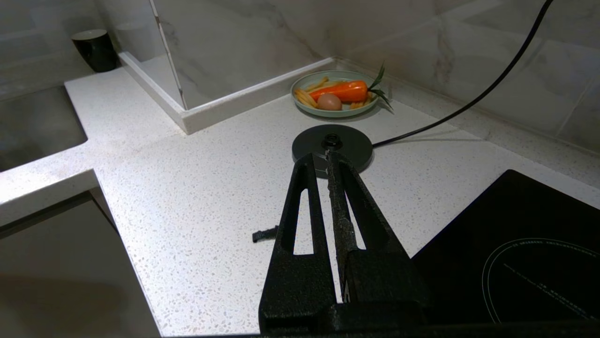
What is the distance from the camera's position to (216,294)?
0.34 metres

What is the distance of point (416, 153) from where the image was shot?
0.51 meters

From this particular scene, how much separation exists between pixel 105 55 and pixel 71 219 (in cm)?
50.0

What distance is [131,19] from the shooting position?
1.980 feet

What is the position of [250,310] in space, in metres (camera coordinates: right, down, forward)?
(-0.055, 0.150, 0.325)

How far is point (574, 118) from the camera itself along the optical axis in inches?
17.22

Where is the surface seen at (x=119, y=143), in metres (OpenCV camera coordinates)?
(-0.354, -0.053, 0.584)

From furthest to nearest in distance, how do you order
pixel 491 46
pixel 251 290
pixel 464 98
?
pixel 464 98 > pixel 491 46 > pixel 251 290

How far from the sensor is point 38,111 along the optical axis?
822 mm

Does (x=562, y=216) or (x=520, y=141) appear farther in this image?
(x=520, y=141)

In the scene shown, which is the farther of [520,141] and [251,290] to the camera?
[520,141]

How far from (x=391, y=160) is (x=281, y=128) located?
222mm

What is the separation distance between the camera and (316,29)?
685 mm

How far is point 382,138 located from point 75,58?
3.048ft

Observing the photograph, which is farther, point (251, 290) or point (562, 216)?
point (562, 216)

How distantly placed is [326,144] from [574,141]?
37.5cm

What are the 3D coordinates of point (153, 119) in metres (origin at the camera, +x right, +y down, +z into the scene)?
(-0.318, -0.112, 0.647)

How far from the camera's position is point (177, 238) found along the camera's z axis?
40.5 centimetres

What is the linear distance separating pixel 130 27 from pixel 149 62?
0.09m

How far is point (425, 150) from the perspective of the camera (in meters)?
0.52

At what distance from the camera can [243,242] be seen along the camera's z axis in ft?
1.29

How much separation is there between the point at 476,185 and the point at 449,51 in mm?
249

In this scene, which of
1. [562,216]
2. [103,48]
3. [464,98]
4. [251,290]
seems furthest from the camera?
[103,48]
